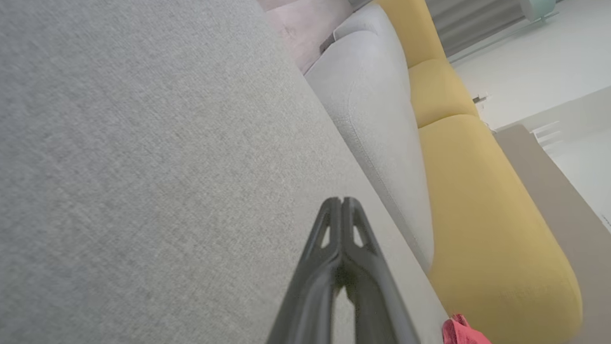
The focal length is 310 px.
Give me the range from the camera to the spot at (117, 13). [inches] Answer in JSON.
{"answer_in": 7.3}

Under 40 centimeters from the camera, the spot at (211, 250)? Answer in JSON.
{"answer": true}

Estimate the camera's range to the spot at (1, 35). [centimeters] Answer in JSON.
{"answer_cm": 13.4}

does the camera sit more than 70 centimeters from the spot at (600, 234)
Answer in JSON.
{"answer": true}

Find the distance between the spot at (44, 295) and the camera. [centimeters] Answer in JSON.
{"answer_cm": 11.7}

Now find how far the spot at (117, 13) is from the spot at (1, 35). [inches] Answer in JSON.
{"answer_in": 2.6}

